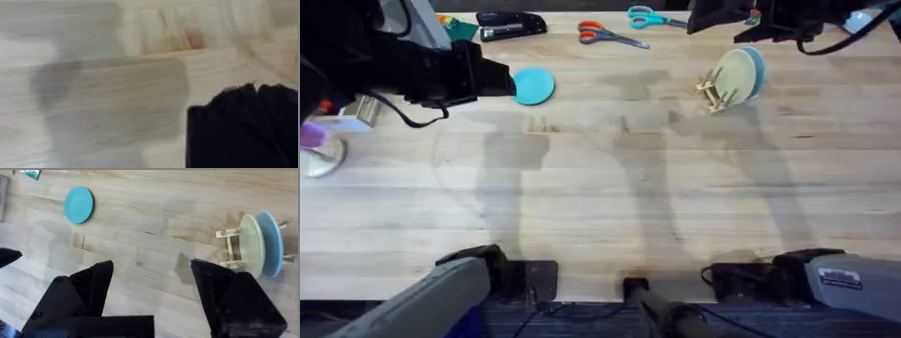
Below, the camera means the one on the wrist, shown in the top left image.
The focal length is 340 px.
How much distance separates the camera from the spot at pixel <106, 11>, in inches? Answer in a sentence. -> In this image, the depth of the spot at pixel <106, 11> is roughly 13.2 in.
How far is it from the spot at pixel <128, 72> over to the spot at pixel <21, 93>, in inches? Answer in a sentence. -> Between the spot at pixel <128, 72> and the spot at pixel <21, 93>, the distance is 4.0 in.
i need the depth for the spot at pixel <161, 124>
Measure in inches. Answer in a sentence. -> Along the camera's viewing axis, the spot at pixel <161, 124> is 14.4 in out.
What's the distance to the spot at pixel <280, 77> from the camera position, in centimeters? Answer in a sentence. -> In camera coordinates, the spot at pixel <280, 77> has a depth of 40.6 cm.
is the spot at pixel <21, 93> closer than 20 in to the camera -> Yes.
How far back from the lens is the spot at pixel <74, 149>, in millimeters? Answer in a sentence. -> From where the picture was taken, the spot at pixel <74, 149> is about 340 mm away.
